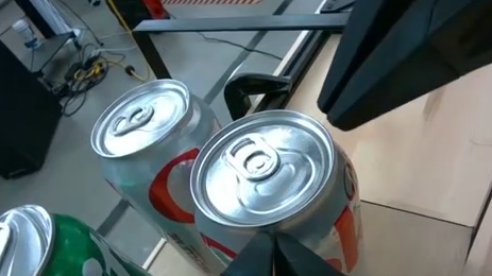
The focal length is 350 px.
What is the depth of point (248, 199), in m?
0.12
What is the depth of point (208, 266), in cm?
22.5
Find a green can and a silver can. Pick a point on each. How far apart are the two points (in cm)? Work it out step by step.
Green can: at (38, 269), depth ≈ 12.7 cm
Silver can: at (274, 183), depth ≈ 11.6 cm
Difference across the image ≈ 9.3 cm
Depth difference = 12.7 − 11.6 = 1.1 cm
Straight-line distance = √(difference across the image² + depth difference²) = √(9.3² + 1.1²) = 9.4 cm
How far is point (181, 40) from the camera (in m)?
2.40
